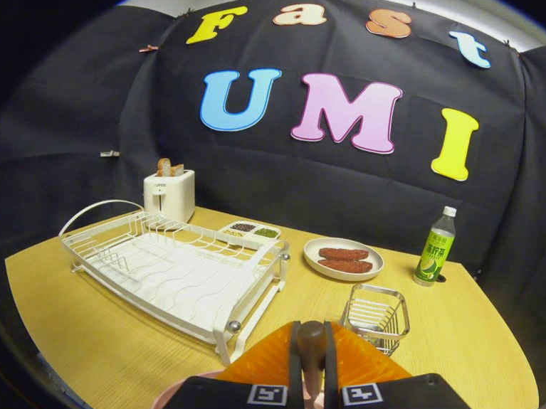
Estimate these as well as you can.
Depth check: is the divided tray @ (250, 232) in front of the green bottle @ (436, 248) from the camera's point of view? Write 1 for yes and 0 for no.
0
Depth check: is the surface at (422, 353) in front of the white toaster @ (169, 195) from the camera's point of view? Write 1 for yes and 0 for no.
1
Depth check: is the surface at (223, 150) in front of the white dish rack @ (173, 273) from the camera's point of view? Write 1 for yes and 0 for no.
0
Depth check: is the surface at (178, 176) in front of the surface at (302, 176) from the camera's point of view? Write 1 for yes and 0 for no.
1
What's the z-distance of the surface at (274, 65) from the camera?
Around 27.5 inches.
